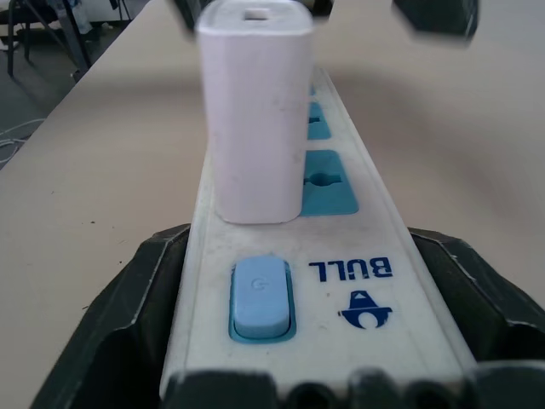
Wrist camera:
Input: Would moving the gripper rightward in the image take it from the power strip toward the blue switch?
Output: no
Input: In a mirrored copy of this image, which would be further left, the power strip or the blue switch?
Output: the power strip
